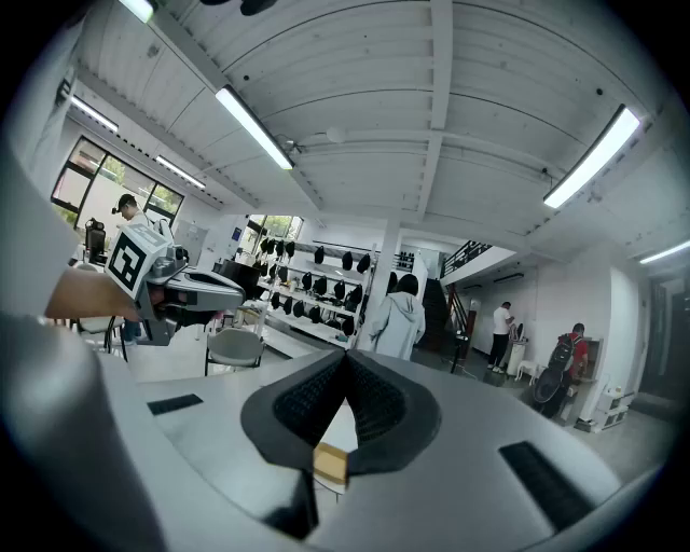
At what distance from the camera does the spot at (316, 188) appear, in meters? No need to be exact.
Approximately 2.81 m.
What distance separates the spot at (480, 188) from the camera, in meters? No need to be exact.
Approximately 1.64 m.
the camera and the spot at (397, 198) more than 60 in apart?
Yes.
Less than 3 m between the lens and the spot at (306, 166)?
Yes.
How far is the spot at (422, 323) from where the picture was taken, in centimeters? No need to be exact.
Approximately 163 cm.
